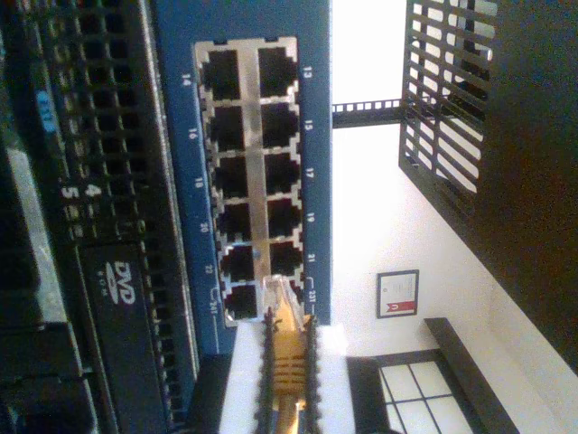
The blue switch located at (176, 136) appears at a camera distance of 5.7 in.
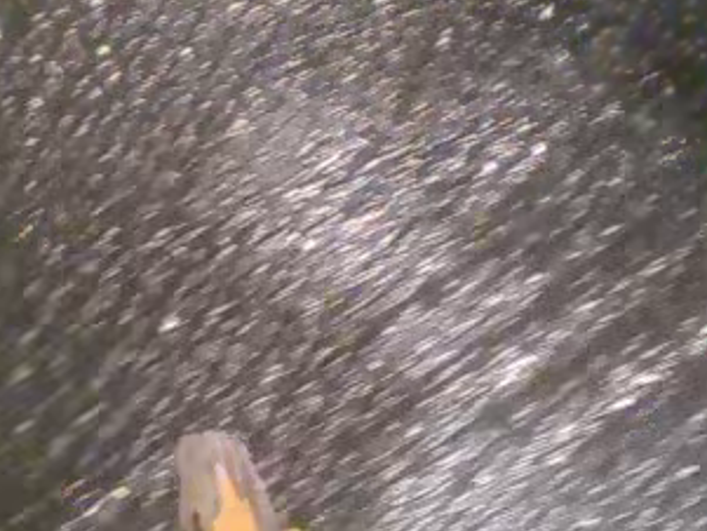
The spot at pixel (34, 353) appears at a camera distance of 12.9 in.
